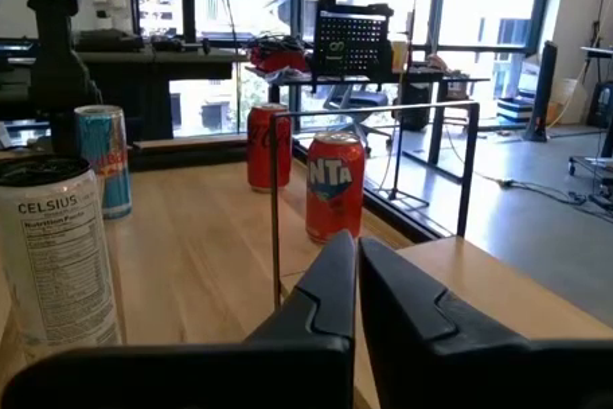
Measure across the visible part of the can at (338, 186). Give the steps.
Actual span ≈ 6.0 cm
Endpoints: (308, 185), (362, 188)
Span in the image = √((362 − 308)² + (188 − 185)²) = 54 px
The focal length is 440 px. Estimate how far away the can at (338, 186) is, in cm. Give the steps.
Distance = focal length × actual span ÷ span in the image = 440 × 6.0 ÷ 54 = 48.9 cm
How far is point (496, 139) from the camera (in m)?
4.547
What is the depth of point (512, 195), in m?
3.106
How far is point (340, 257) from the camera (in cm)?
8.9
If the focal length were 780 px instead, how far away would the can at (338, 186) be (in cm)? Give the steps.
Distance = focal length × actual span ÷ span in the image = 780 × 6.0 ÷ 54 = 86.7 cm
